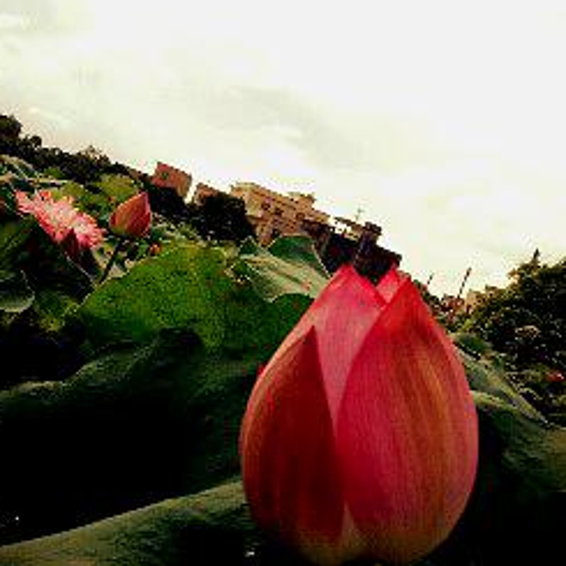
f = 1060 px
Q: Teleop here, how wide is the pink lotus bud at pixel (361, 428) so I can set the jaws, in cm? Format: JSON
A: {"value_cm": 8.3}
